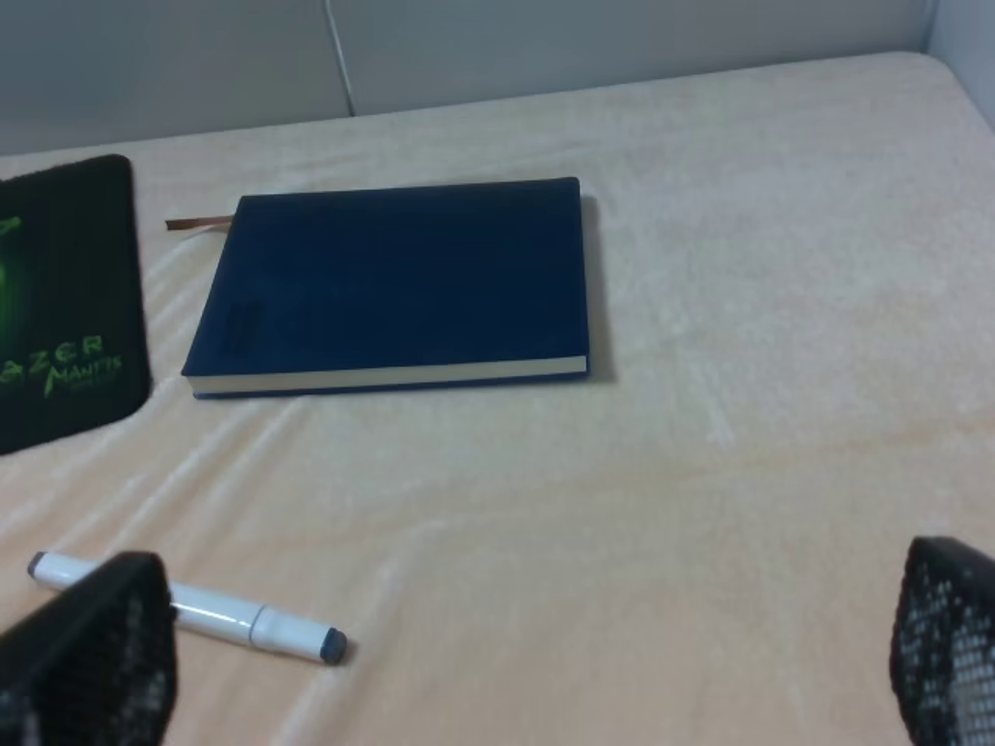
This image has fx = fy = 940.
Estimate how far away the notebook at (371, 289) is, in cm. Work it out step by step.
Physical size ≈ 20.8 cm
Edges: (209, 298), (583, 278)
Apparent size = √((583 − 209)² + (298 − 278)²) = 375 px
Distance = focal length × physical size ÷ apparent size = 940 × 20.8 ÷ 375 = 52.1 cm
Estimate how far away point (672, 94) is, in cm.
66.3
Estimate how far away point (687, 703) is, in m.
0.366
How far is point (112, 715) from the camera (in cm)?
10.7
